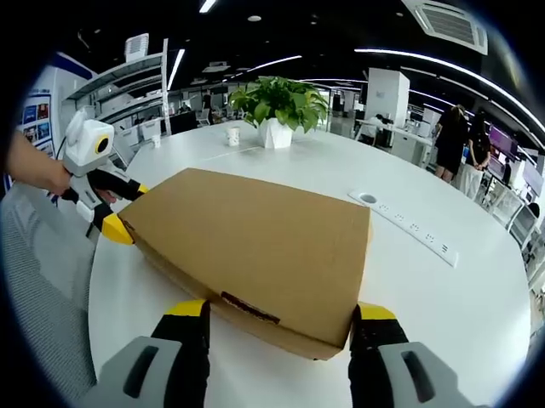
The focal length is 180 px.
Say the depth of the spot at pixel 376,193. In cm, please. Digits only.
40.7
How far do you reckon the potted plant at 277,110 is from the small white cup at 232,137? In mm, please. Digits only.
261
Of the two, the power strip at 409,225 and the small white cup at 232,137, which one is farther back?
small white cup
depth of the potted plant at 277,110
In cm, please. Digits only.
53.5
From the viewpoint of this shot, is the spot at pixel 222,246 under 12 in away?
Yes
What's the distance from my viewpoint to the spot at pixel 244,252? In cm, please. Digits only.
12.4
